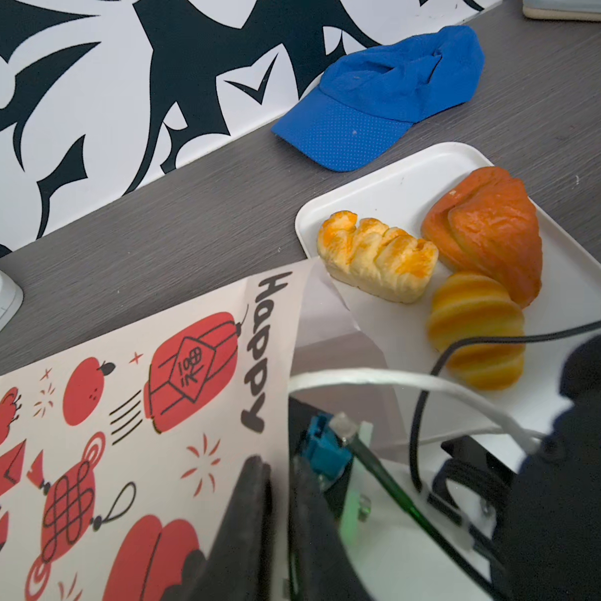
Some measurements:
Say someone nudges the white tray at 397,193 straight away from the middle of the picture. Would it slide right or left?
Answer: right
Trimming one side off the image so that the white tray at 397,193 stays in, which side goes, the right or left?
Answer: left
